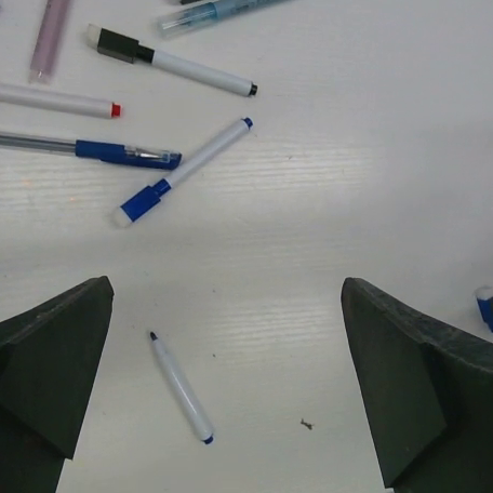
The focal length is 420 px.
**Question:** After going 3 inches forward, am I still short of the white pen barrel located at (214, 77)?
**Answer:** yes

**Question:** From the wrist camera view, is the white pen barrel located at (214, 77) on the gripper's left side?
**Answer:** yes

